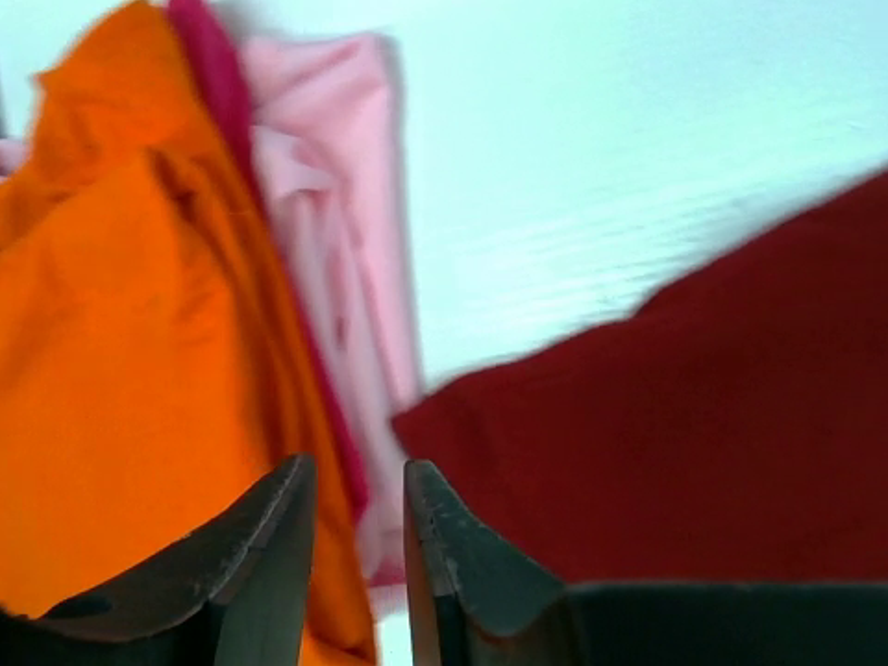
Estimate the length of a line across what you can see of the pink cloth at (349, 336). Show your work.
Physical size ≈ 19.9 cm
Edges: (313, 44), (381, 583)
Size in the image = √((381 - 313)² + (583 - 44)²) = 543 px
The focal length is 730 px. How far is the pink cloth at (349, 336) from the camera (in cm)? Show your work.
Distance from the camera = focal length × physical size / size in the image = 730 × 19.9 / 543 = 26.8 cm
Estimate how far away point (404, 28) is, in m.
0.25
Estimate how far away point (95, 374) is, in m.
0.26
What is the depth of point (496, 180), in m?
0.25
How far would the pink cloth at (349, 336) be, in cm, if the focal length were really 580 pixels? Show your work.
Distance from the camera = focal length × physical size / size in the image = 580 × 19.9 / 543 = 21.3 cm
